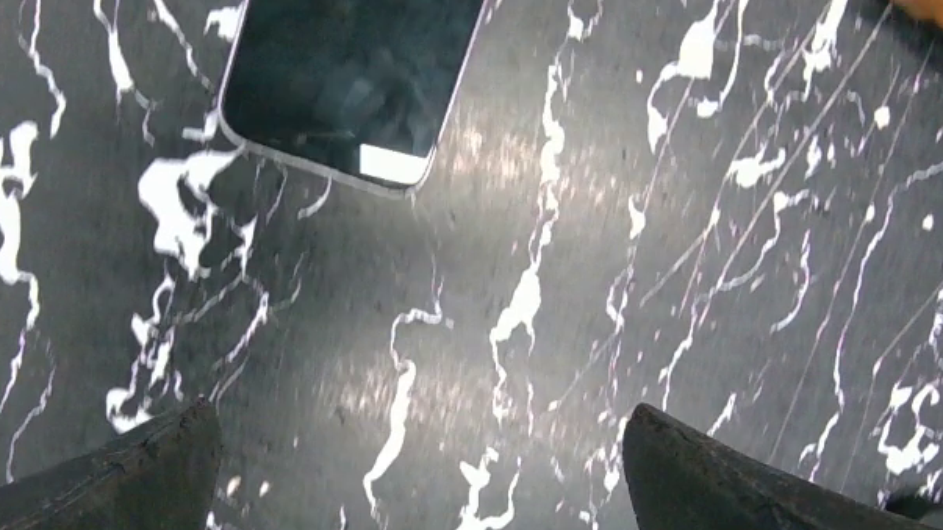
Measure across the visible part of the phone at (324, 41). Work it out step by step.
Actual size ~ 7.2 cm
Endpoints: (242, 18), (459, 79)
Apparent size = sqrt((459 - 242)**2 + (79 - 18)**2) = 225 px
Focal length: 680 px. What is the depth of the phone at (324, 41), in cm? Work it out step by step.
Distance = focal length * actual size / apparent size = 680 * 7.2 / 225 = 21.8 cm
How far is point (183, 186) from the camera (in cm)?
22.6
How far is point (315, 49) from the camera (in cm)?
21.4
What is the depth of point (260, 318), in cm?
24.1
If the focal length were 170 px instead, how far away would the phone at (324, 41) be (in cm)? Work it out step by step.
Distance = focal length * actual size / apparent size = 170 * 7.2 / 225 = 5.4 cm
